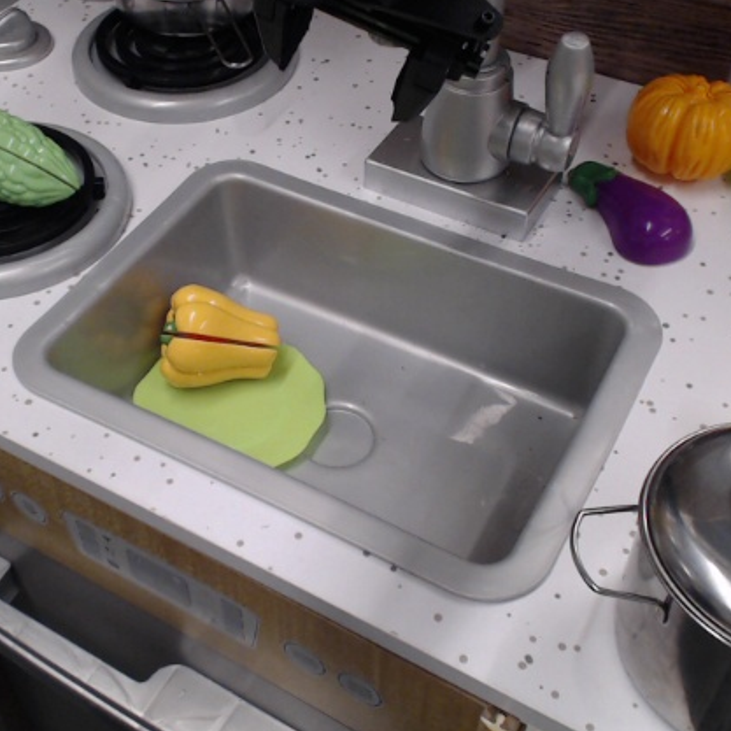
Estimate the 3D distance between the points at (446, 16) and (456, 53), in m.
0.02
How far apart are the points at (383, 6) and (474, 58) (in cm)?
4.3
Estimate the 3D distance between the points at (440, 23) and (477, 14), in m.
0.01
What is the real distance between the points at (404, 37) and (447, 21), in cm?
2.6
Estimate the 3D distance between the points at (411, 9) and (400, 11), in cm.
0.4
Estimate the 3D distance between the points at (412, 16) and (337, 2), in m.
0.04
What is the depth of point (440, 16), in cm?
38.9
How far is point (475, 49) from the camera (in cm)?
40.4
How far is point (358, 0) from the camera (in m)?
0.39
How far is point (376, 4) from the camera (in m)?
0.39
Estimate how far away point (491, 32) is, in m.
0.39
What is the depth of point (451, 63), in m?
0.41
